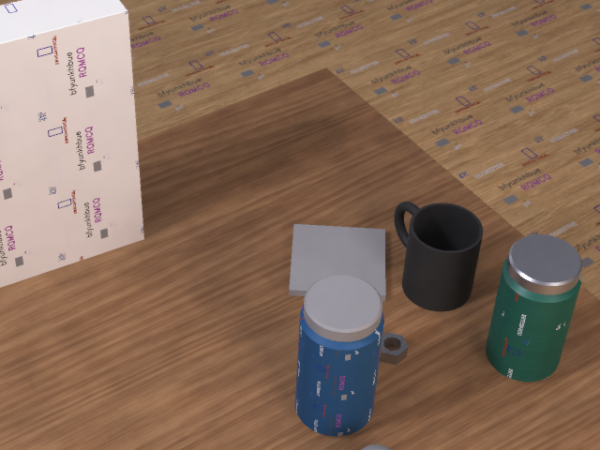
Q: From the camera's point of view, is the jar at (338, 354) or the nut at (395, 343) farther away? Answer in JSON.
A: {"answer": "nut"}
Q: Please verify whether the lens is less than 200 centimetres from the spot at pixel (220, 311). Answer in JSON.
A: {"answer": true}
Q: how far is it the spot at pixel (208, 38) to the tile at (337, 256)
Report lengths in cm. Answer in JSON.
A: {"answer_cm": 141.6}
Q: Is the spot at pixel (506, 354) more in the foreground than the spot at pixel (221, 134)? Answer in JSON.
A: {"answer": true}
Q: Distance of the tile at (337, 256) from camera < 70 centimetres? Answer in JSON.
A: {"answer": false}
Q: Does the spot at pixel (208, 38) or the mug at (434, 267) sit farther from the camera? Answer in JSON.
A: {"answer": "spot at pixel (208, 38)"}
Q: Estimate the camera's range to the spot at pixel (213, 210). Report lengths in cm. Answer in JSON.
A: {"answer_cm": 126.4}
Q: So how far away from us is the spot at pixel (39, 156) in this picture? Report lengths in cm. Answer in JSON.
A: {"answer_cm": 109.4}
